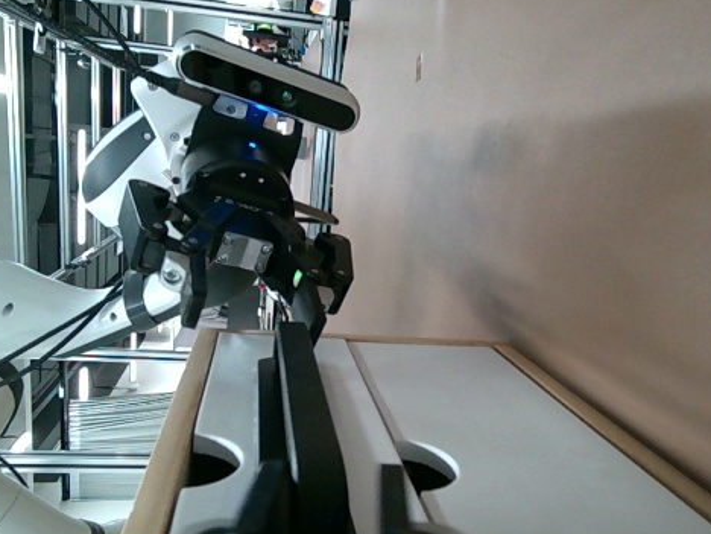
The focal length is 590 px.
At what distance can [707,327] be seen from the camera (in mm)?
227

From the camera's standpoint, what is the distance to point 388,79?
84.2 cm

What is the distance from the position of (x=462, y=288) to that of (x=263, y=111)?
23.6 cm

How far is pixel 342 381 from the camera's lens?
11.91 inches

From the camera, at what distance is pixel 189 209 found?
35.6 centimetres

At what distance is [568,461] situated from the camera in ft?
0.783

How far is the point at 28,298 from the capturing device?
511 millimetres

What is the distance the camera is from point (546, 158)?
1.209 feet

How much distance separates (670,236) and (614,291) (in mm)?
46

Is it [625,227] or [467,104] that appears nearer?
[625,227]

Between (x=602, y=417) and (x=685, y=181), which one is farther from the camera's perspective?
(x=602, y=417)

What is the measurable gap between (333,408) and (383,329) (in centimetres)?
52.9

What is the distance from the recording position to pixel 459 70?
540 mm

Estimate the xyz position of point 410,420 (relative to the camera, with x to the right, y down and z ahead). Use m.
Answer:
(0.025, 0.070, 0.265)

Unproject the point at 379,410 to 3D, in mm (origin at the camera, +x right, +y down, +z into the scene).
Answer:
(11, 67, 272)

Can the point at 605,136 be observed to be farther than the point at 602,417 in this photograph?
Yes

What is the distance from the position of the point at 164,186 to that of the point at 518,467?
0.297 m

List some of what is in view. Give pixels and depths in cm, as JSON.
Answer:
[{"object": "bar", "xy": [312, 432], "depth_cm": 16.8}]
